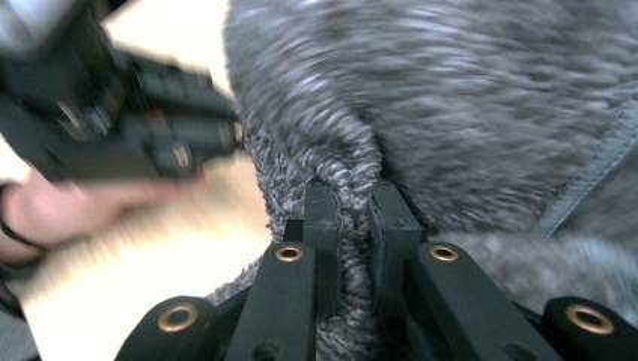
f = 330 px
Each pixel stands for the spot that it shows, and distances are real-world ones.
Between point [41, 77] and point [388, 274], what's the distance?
approximately 132 mm
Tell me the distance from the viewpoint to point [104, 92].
approximately 139 mm
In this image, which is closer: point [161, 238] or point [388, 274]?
point [388, 274]
